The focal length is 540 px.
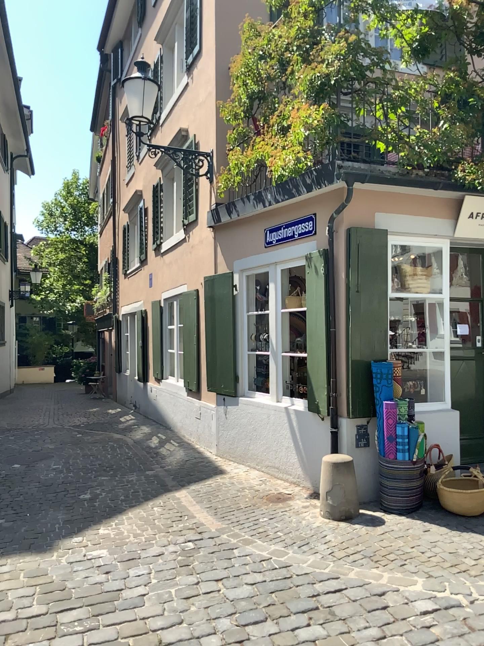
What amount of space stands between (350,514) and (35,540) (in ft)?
8.26

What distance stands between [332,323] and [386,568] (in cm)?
213

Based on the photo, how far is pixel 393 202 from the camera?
4.98m

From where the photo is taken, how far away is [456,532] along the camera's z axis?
408 cm

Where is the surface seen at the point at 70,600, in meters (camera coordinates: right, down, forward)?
(-1.04, 1.68, 3.22)

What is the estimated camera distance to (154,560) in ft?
12.2

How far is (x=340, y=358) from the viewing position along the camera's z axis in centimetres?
489

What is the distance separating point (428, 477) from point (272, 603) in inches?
80.8

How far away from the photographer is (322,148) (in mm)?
4918

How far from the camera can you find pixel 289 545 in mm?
3850

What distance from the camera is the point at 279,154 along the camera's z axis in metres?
4.83

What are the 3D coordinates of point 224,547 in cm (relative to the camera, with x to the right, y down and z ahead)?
(-13, 163, 386)

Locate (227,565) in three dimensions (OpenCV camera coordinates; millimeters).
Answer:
(-108, 1631, 3588)

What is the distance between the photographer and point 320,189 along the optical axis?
4965mm

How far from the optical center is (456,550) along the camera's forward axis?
3.73 metres
